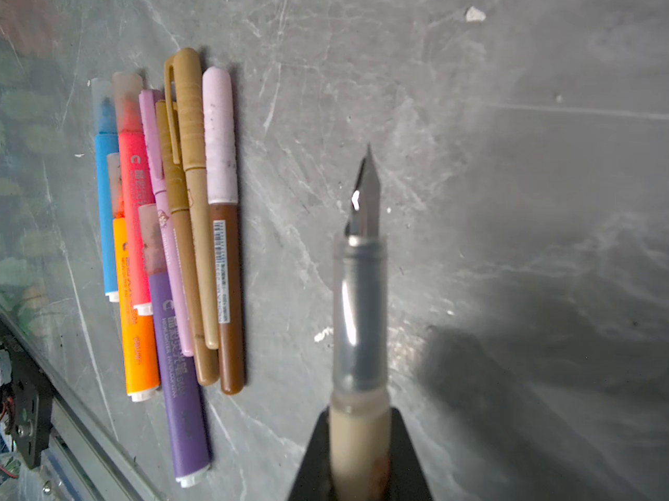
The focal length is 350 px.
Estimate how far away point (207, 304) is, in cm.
16.2
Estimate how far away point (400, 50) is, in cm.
11.8
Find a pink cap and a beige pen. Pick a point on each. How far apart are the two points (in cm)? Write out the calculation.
Pink cap: at (217, 87), depth: about 15.8 cm
Beige pen: at (182, 70), depth: about 17.0 cm
Gap in the image plane: about 2.5 cm
Depth gap = 17.0 - 15.8 = 1.2 cm
Straight-line distance = sqrt(gap in the image plane^2 + depth gap^2) = sqrt(2.5^2 + 1.2^2) = 2.8 cm
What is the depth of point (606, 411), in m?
0.086
